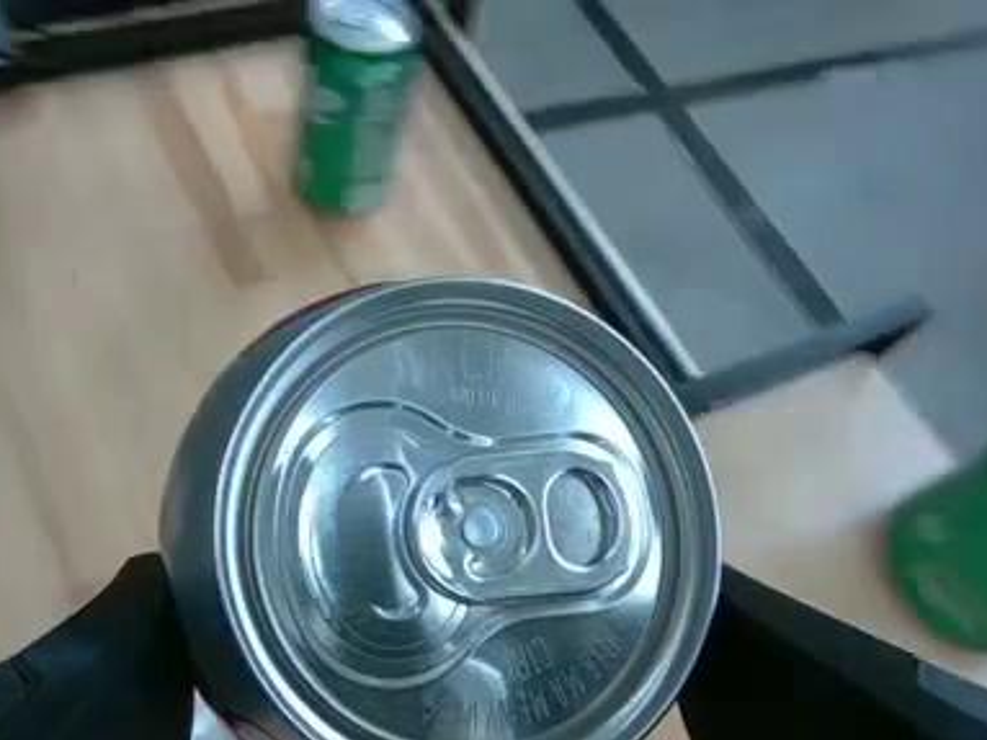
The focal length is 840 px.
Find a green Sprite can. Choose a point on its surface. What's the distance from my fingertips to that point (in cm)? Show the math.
Where the fingertips would meet: pixel (459, 599), depth ≈ 10.9 cm
Green Sprite can: pixel (338, 189), depth ≈ 51.6 cm
Forward = object depth - fingertip depth = 51.6 - 10.9 = 40.7 cm
Right of the fingertips ≈ -3.5 cm
Down from the fingertips ≈ -18.2 cm
Distance = √(forward² + right² + down²) = √(40.7² + (-3.5)² + (-18.2)²) = 44.7 cm
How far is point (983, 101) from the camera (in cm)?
211.3
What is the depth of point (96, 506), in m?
0.43
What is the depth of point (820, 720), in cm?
7.3
